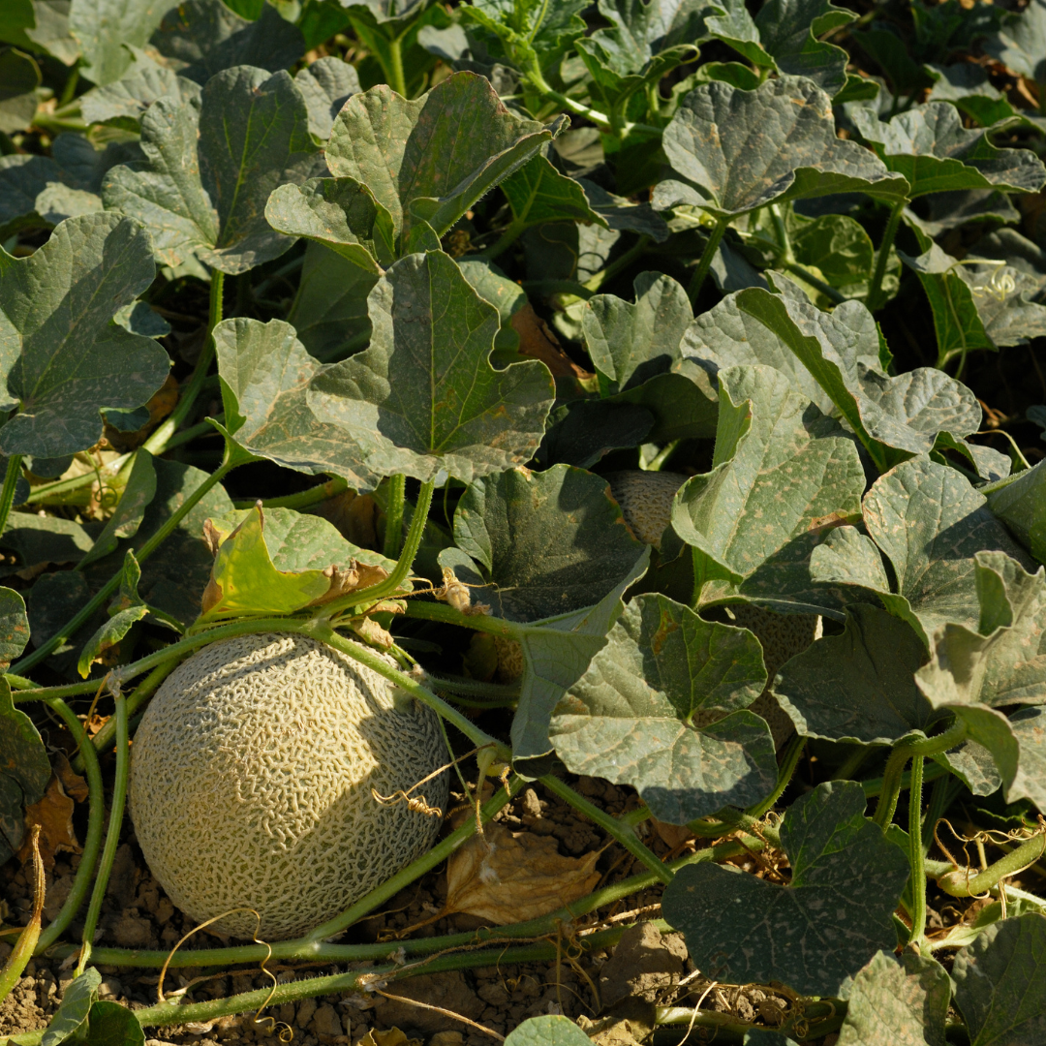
Input: how far is it the large green leaf @ (x=866, y=386) to the point at (x=534, y=575)
I need it in centimeters.
Output: roughly 20.3 cm
Input: Camera-to-small rock @ (x=639, y=967) range? I need it in centimeters.
Output: roughly 78.7 cm
Input: Can you tell how far the dried brown leaf @ (x=515, y=876) is from the camera? I need it in centimeters.
Output: roughly 81.2 cm
Input: From the camera's point of view, is the point at (x=824, y=757) or the ripening melon under leaves @ (x=280, y=784) farther away?
Output: the point at (x=824, y=757)
Input: What's the depth to the green stem @ (x=108, y=834)? I need it in centimeters.
Output: roughly 80.3 cm
Input: Say whether the point at (x=357, y=186) is located less than 140 cm from the camera that shot this. Return a boolean.
Output: true
